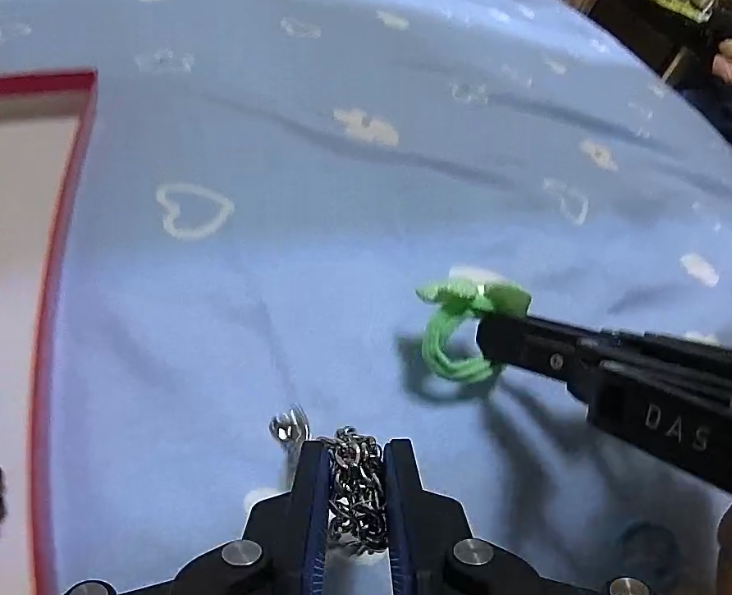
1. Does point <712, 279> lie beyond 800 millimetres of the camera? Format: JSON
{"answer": false}
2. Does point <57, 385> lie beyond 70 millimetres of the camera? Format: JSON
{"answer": true}
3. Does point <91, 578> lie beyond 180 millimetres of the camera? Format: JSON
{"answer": false}
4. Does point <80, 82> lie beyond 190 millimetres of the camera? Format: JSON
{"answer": true}
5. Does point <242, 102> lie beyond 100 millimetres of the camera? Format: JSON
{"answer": true}
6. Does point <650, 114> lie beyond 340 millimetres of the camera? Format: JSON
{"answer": true}
